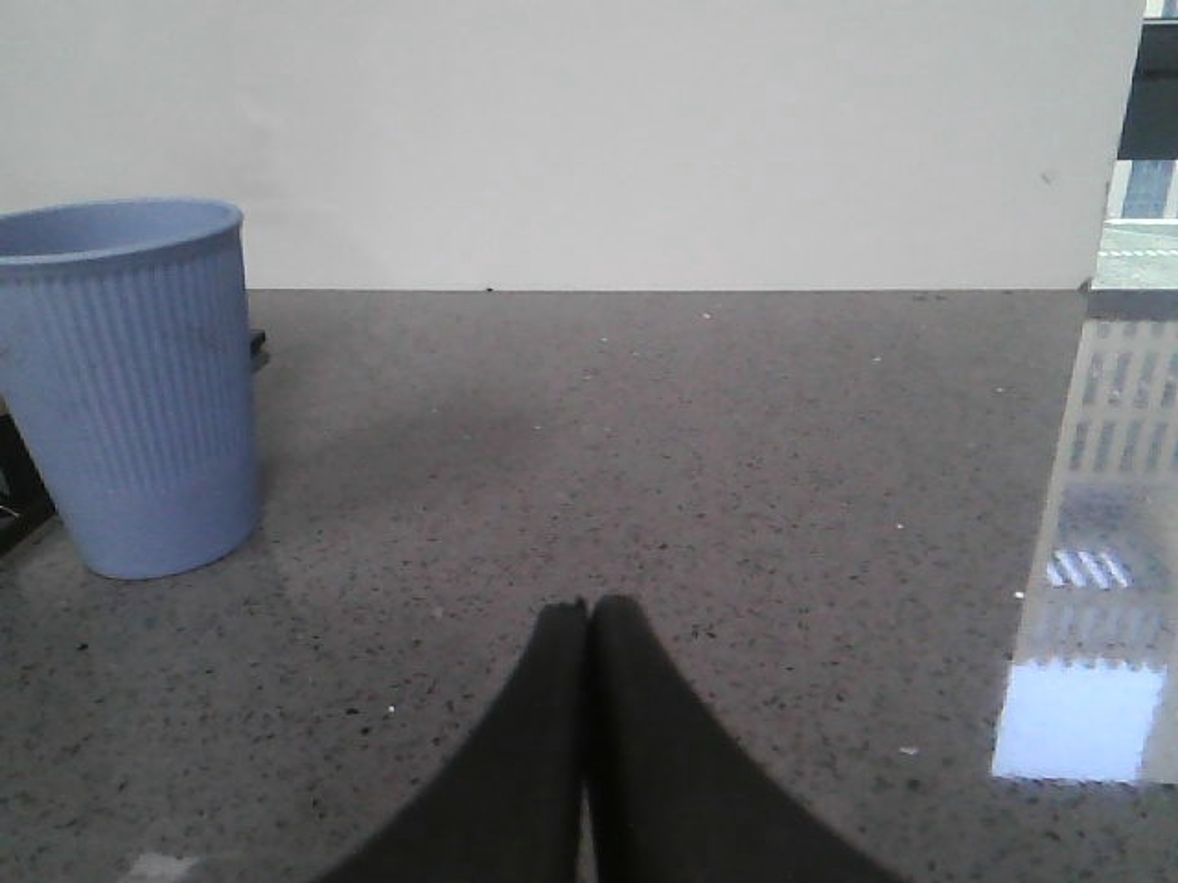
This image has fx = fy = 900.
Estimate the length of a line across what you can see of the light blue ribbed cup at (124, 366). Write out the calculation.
True size ≈ 12.6 cm
Edges: (114, 201), (138, 577)
Size in the image = √((138 - 114)² + (577 - 201)²) = 377 px
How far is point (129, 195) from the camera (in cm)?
58.0
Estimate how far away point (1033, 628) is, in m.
0.257
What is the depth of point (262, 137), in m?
0.556
